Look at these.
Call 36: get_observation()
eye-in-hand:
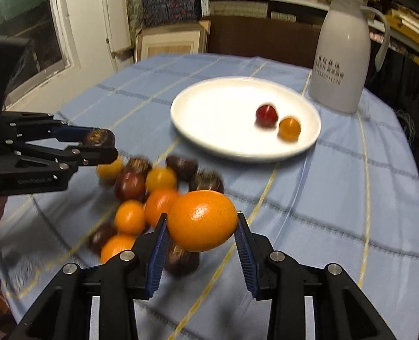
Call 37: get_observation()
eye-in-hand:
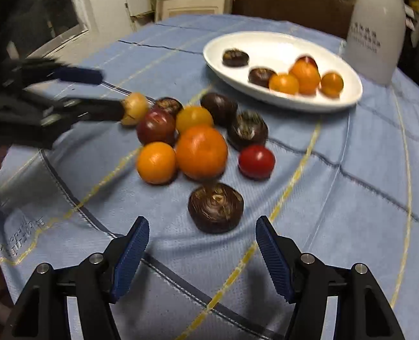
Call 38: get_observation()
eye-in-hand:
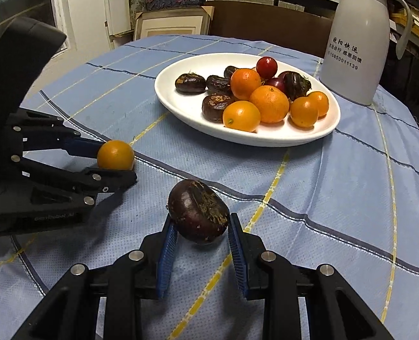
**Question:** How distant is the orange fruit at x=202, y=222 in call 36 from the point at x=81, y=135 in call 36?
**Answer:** 17.0 cm.

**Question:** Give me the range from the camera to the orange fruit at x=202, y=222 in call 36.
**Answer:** 9.9 cm.

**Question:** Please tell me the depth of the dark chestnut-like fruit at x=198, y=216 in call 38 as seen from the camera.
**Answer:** 10.0 cm.

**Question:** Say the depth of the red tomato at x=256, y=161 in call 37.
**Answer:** 16.0 cm.

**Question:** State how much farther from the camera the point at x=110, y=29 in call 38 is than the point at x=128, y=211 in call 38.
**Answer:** 91.4 cm.

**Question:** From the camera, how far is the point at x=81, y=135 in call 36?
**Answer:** 18.1 cm.

